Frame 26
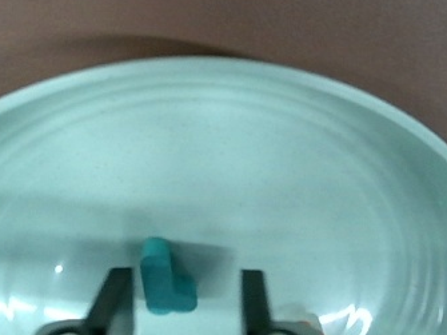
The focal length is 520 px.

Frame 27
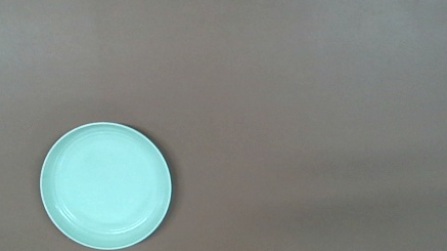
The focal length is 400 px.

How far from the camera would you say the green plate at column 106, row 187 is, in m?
0.615
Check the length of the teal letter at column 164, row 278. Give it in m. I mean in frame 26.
0.023
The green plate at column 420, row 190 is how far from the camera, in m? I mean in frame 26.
0.151
